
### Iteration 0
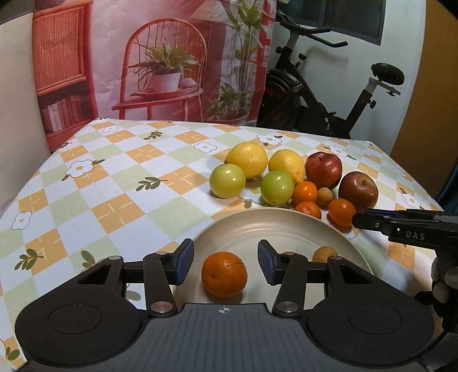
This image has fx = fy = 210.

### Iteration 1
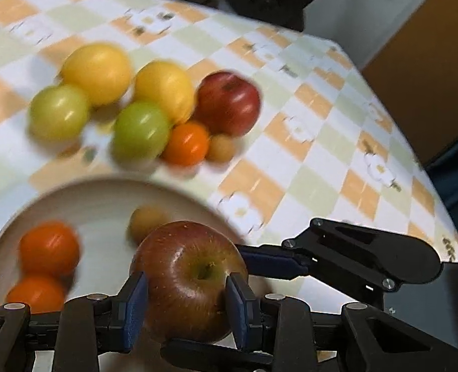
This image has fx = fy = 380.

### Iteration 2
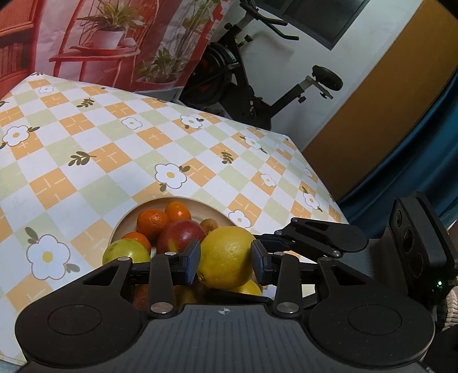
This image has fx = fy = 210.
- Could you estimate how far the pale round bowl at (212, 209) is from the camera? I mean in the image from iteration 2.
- 309 mm.
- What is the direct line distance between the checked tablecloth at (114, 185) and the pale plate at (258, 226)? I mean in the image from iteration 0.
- 209 mm.
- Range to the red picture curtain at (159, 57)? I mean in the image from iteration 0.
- 703 mm.
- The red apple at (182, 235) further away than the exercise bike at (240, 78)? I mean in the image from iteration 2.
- No.
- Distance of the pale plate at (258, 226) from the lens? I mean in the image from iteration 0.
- 237 mm.
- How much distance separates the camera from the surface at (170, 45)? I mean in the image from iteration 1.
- 421 mm.
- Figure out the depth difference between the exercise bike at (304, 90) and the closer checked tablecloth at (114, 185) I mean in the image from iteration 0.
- 897 mm.
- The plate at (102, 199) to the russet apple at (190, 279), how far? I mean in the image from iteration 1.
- 116 mm.
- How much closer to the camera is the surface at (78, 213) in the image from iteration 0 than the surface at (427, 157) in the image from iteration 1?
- 722 mm.
